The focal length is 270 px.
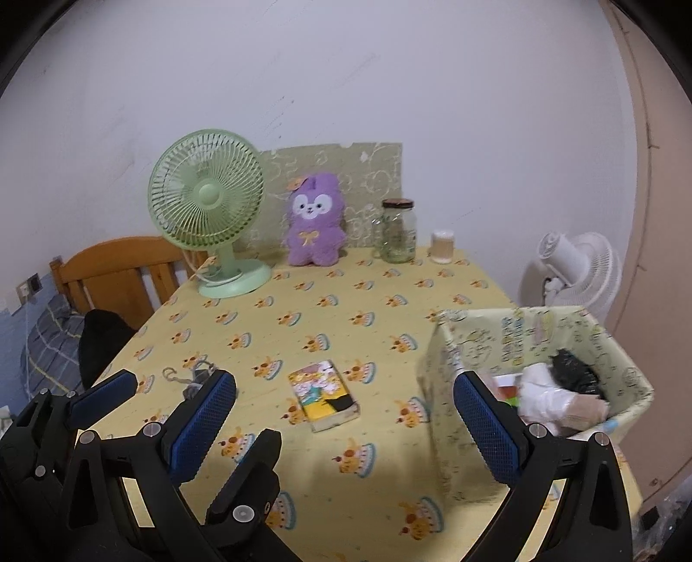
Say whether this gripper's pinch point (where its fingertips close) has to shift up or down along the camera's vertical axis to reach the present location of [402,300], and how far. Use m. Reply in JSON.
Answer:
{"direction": "up", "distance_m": 0.032}

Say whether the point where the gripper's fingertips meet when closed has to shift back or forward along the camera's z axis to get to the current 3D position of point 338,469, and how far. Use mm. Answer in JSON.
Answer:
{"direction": "forward", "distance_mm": 72}

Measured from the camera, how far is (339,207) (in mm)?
587

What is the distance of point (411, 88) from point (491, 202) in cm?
37.9

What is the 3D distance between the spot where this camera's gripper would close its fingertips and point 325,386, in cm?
14.8

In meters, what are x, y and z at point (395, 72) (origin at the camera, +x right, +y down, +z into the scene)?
(0.128, -0.561, 0.477)

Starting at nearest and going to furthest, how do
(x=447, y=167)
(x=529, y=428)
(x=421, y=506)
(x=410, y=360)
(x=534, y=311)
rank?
1. (x=529, y=428)
2. (x=421, y=506)
3. (x=534, y=311)
4. (x=410, y=360)
5. (x=447, y=167)

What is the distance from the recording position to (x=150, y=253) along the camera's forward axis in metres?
0.668

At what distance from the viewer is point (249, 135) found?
1.831 ft

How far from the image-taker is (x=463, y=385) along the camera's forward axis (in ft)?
0.329

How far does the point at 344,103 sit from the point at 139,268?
813 millimetres

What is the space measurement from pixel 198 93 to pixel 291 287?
0.610 metres

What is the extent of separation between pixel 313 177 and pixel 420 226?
308mm

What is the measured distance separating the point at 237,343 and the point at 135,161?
709 millimetres

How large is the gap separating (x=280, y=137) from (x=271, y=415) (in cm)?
61.6

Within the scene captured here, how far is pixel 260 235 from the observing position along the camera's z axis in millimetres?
693

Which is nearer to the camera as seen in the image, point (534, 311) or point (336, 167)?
point (534, 311)

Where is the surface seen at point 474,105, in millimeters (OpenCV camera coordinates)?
(345, -510, 503)

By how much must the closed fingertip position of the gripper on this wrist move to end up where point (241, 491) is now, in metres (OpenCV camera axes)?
(-0.036, 0.030, -0.060)

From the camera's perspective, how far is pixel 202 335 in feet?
1.269

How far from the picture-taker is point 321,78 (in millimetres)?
490

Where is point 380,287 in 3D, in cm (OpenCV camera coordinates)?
(6.8, -2.0, 50.1)

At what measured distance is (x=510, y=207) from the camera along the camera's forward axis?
637 mm

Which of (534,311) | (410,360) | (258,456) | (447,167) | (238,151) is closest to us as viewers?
(258,456)

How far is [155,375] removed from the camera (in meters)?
0.302

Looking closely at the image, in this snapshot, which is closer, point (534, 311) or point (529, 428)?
point (529, 428)

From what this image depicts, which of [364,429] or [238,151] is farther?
[238,151]
